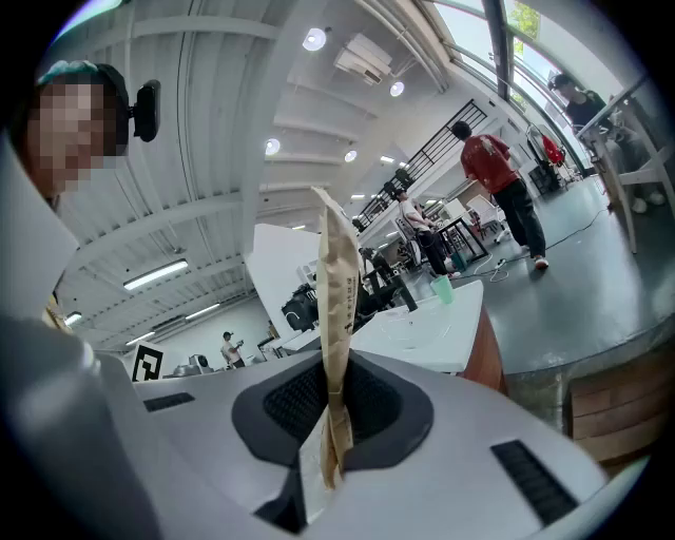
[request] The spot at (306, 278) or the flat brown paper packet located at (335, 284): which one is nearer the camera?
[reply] the flat brown paper packet located at (335, 284)
